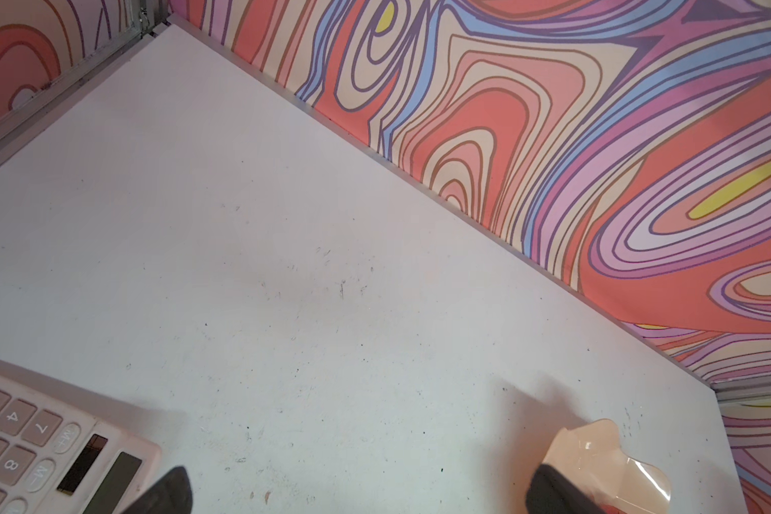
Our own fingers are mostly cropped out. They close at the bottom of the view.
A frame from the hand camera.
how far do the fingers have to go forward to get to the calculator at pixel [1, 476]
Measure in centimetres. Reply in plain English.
About 7.9 cm, forward only.
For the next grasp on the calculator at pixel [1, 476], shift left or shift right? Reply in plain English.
I'd say left.
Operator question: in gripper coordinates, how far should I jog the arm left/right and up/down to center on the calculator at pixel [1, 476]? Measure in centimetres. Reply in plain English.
It's 21.3 cm to the left and 9.5 cm down in the gripper's frame.
